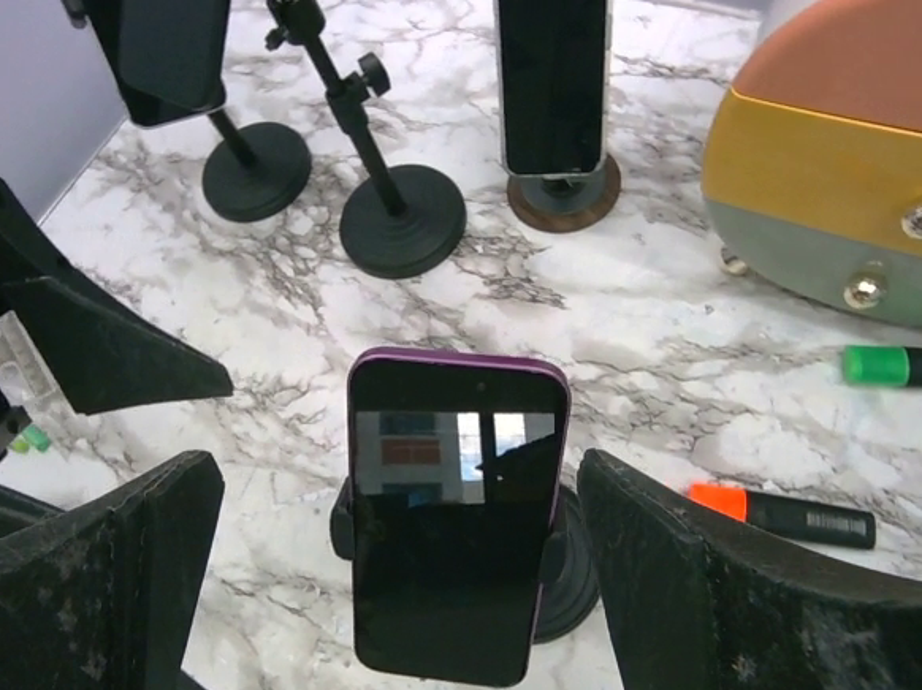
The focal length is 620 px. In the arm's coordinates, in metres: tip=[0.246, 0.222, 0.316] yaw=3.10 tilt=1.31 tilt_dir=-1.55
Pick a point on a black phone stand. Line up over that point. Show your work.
Black phone stand: pixel (571, 594)
Spot straight below the gripper: (451, 527)
Offset right in the picture ≈ 0.037 m
Offset up in the picture ≈ 0.000 m
Picture right, in the arm's axes = (cos(yaw), sin(yaw)) = (cos(3.10), sin(3.10)) = (-0.999, 0.042)
Picture up, in the arm's axes = (-sin(yaw), cos(yaw)) = (-0.042, -0.999)
Move = offset right × picture right + offset up × picture up = 0.037 × (-0.999, 0.042) + 0.000 × (-0.042, -0.999) = (-0.037, 0.002) m
Goal = tip + move = (0.246, 0.222) + (-0.037, 0.002) = (0.209, 0.224) m
Distance to move = √((-0.037)² + 0.002²) = 0.037 m
Lined up before moving (within 0.02 m)? 0.037 ≥ 0.02, so no
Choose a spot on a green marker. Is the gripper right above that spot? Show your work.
Green marker: pixel (870, 364)
Spot straight below the gripper: (451, 527)
Offset right in the picture ≈ 0.244 m
Offset up in the picture ≈ 0.133 m
Picture right, in the arm's axes = (cos(yaw), sin(yaw)) = (cos(3.10), sin(3.10)) = (-0.999, 0.042)
Picture up, in the arm's axes = (-sin(yaw), cos(yaw)) = (-0.042, -0.999)
Move = offset right × picture right + offset up × picture up = 0.244 × (-0.999, 0.042) + 0.133 × (-0.042, -0.999) = (-0.249, -0.123) m
Goal = tip + move = (0.246, 0.222) + (-0.249, -0.123) = (-0.003, 0.099) m
Distance to move = √((-0.249)² + (-0.123)²) = 0.278 m
Lined up (within 0.02 m)? 0.278 ≥ 0.02, so no
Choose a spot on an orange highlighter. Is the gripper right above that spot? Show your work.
Orange highlighter: pixel (789, 518)
Spot straight below the gripper: (451, 527)
Offset right in the picture ≈ 0.175 m
Offset up in the picture ≈ 0.039 m
Picture right, in the arm's axes = (cos(yaw), sin(yaw)) = (cos(3.10), sin(3.10)) = (-0.999, 0.042)
Picture up, in the arm's axes = (-sin(yaw), cos(yaw)) = (-0.042, -0.999)
Move = offset right × picture right + offset up × picture up = 0.175 × (-0.999, 0.042) + 0.039 × (-0.042, -0.999) = (-0.176, -0.032) m
Goal = tip + move = (0.246, 0.222) + (-0.176, -0.032) = (0.070, 0.190) m
Distance to move = √((-0.176)² + (-0.032)²) = 0.179 m
Lined up (within 0.02 m)? 0.179 ≥ 0.02, so no
